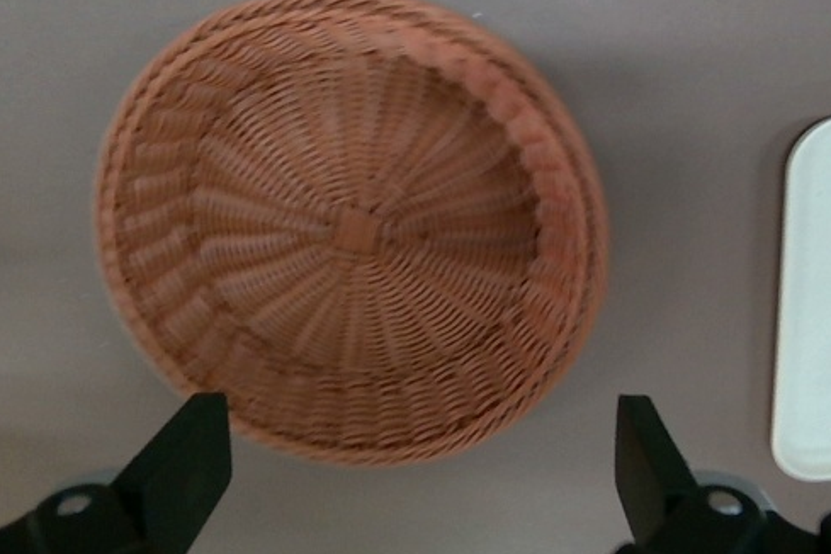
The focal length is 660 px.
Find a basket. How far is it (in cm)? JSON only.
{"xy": [354, 226], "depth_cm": 42.0}
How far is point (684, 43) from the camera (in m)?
0.390
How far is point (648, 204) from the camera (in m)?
0.421
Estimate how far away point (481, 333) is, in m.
0.432
